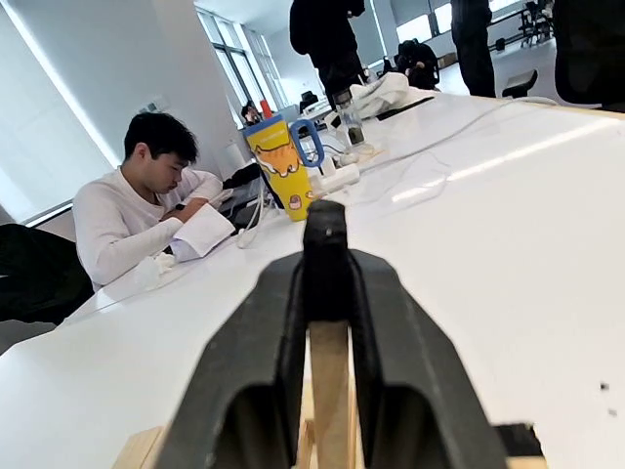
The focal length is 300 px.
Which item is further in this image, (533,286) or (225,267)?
(225,267)

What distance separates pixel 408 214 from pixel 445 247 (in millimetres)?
117

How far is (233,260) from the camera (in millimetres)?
591

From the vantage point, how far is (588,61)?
3.498 feet

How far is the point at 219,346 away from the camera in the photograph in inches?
2.46

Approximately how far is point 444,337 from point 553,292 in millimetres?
234

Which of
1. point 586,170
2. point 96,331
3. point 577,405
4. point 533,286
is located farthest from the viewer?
point 96,331

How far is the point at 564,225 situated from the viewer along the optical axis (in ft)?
0.958

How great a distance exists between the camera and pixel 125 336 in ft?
1.640

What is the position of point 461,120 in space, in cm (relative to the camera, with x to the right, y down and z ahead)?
(36.7, -32.6, 76.1)

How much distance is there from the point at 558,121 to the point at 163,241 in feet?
3.332

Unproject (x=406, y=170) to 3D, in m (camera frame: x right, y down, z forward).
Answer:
(0.185, -0.161, 0.615)

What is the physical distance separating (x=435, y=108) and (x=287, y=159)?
743 millimetres

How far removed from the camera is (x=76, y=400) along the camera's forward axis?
0.394m

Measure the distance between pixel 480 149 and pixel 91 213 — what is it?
41.02 inches

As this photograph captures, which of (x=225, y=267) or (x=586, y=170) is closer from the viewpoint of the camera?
(x=586, y=170)

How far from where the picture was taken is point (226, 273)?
0.553 metres

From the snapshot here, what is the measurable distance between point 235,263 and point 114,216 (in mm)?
614

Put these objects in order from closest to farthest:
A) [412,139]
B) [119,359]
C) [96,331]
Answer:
[119,359], [96,331], [412,139]

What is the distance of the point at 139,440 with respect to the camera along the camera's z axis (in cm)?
25.3

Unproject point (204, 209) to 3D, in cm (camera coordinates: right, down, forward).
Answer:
(-27.7, -9.5, 72.7)

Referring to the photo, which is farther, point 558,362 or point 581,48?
point 581,48

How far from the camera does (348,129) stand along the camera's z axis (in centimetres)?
105.9
